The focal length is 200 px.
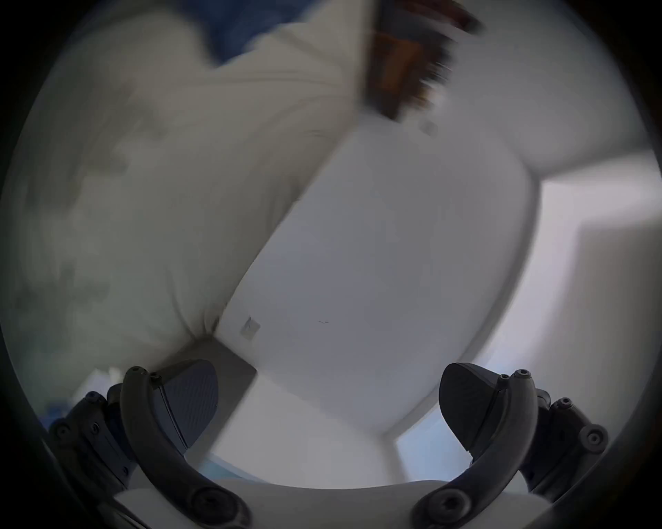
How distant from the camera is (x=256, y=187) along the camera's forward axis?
0.704 metres

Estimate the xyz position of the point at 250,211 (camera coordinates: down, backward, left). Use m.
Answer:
(-0.240, -0.800, 0.355)

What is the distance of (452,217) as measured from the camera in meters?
1.298

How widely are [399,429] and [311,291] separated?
1.519m

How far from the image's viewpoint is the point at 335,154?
3.861 feet

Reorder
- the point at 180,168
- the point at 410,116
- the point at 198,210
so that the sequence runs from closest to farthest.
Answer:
the point at 180,168 < the point at 198,210 < the point at 410,116

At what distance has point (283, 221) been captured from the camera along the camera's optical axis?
50.55 inches

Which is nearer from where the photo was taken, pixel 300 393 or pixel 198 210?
pixel 198 210

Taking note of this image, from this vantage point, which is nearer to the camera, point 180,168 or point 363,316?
point 180,168

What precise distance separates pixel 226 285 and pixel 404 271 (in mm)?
1194

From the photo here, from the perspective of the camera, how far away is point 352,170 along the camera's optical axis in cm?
127.5

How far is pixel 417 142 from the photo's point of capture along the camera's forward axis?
126.2cm

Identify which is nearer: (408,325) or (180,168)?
(180,168)

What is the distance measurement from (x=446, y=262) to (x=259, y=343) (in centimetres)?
153.5

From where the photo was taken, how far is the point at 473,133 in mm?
1250

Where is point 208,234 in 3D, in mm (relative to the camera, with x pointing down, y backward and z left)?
(-113, -622, 450)

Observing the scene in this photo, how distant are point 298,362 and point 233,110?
4.928 ft

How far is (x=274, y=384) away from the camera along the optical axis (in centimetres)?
133.9

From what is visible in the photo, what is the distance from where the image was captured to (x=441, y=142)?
4.136 ft

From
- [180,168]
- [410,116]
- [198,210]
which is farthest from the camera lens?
[410,116]

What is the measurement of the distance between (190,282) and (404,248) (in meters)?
1.285

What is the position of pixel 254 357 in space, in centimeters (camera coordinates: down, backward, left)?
(71.2, -134.2, 59.8)

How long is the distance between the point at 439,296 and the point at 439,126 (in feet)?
4.715
